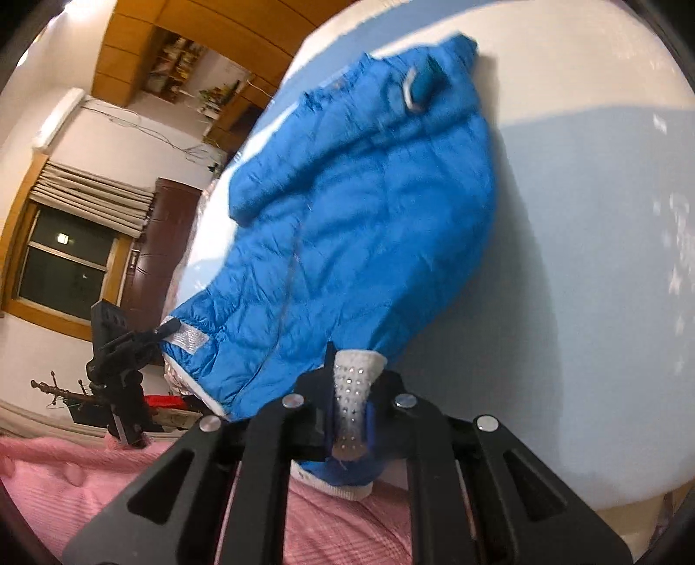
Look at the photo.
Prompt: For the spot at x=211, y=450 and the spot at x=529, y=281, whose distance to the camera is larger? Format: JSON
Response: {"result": "spot at x=529, y=281"}

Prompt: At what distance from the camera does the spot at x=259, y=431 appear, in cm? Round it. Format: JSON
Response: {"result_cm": 7}

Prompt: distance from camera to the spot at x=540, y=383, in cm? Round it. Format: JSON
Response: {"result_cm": 14}

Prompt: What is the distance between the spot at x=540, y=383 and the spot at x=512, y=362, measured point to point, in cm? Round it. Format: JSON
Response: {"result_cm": 3}

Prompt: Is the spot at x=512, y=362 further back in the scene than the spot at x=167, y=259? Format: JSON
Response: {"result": false}

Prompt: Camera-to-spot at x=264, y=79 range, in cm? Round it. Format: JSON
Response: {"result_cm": 179}

